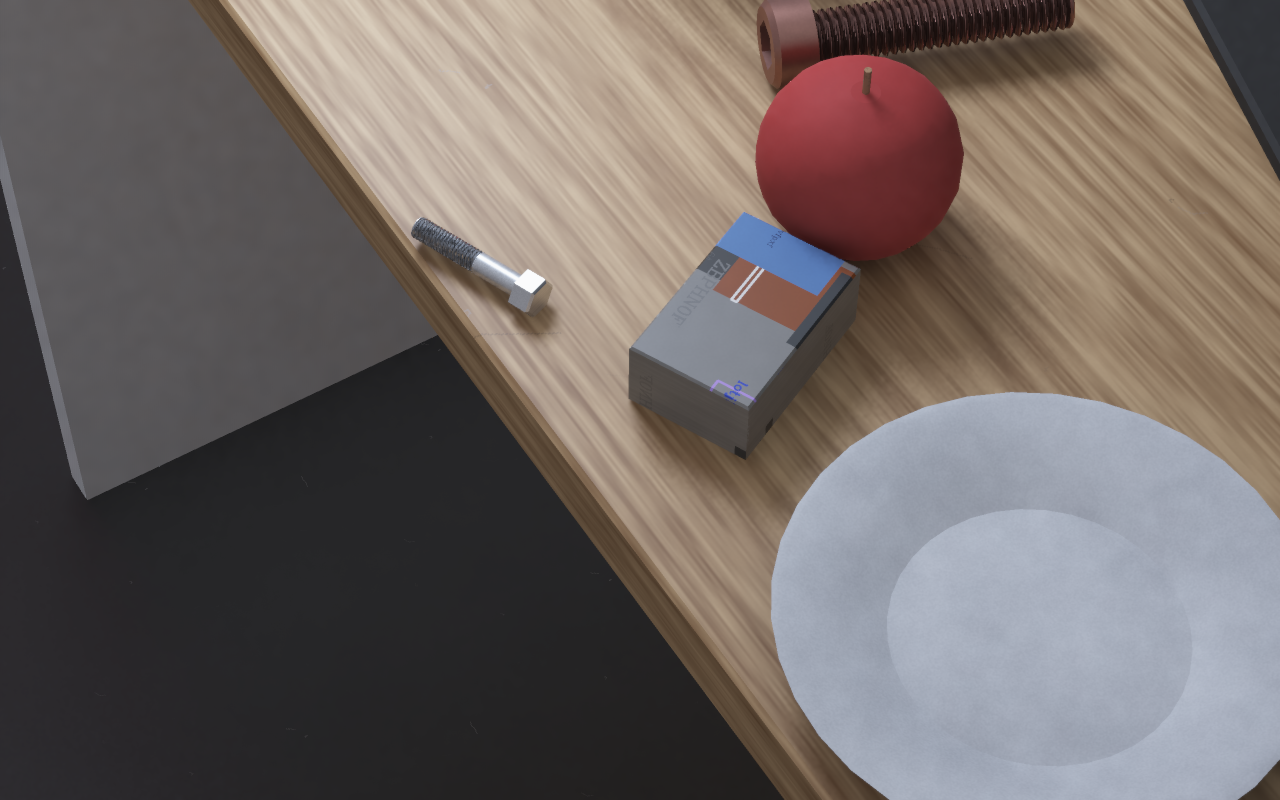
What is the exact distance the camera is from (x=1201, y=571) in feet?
2.973

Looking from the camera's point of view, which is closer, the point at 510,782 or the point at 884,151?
the point at 884,151

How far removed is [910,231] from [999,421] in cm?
7.2

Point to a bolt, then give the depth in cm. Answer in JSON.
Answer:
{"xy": [486, 267], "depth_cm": 97.5}

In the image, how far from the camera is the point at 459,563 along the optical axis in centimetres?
170.1

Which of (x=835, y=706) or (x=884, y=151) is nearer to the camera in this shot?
(x=835, y=706)

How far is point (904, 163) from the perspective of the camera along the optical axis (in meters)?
0.945

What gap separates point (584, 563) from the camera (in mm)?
1702

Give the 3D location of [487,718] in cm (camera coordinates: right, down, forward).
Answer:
(-8.4, 17.5, 163.9)

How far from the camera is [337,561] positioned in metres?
1.701

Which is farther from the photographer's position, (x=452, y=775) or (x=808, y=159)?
(x=452, y=775)

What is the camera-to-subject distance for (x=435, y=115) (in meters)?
1.028

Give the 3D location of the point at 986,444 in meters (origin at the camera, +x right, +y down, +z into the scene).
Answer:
(0.108, 0.014, 0.929)

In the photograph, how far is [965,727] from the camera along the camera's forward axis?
877mm

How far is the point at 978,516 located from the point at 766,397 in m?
0.075

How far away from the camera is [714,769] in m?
1.621

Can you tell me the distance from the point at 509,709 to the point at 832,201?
2.444ft

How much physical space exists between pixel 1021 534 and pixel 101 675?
0.852m

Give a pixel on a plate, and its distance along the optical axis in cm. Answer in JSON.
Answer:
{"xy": [1035, 607], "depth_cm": 90.3}
